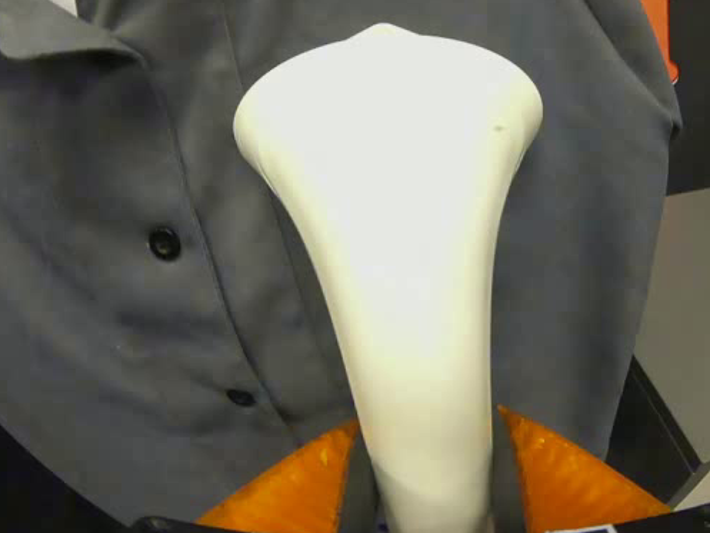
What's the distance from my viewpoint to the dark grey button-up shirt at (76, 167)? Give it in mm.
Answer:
~195 mm
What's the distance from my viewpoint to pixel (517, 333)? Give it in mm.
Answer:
~242 mm
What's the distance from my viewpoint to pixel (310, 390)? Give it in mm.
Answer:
~256 mm
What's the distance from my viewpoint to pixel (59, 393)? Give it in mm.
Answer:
~248 mm
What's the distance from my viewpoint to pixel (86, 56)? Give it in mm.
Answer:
~168 mm
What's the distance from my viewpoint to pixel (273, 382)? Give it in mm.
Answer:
~251 mm
